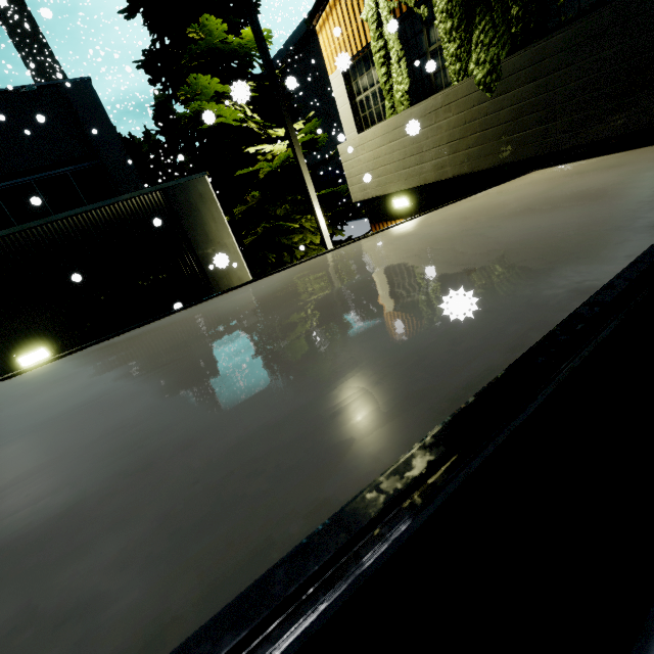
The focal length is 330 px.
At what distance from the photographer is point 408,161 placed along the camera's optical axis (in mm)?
7293

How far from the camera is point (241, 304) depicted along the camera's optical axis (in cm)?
243

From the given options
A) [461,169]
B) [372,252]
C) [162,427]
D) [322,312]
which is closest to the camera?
[162,427]

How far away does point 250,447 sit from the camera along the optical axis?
865 mm

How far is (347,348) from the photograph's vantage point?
124cm

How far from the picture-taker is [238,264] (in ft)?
25.6

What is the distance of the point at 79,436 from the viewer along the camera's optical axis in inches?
46.8

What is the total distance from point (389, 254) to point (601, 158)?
4.17m

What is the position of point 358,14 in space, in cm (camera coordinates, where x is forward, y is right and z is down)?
(679, 65, -648)

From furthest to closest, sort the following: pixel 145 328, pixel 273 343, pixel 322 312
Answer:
pixel 145 328 → pixel 322 312 → pixel 273 343

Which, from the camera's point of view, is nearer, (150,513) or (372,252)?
(150,513)

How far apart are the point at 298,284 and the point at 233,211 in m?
8.02

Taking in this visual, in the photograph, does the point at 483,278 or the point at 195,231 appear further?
the point at 195,231

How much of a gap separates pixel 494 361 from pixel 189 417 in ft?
3.18

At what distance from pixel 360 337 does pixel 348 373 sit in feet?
0.86

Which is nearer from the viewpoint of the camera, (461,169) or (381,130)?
(461,169)

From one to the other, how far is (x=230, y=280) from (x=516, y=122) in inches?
248

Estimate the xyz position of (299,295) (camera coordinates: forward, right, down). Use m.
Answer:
(2.18, -0.18, -0.21)

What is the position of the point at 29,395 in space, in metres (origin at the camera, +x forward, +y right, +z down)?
(1.80, -1.64, 0.38)

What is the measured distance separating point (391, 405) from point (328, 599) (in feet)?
1.42

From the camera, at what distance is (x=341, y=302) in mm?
1785

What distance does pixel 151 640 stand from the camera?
1.65 feet

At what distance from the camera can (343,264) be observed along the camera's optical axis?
2.74 meters
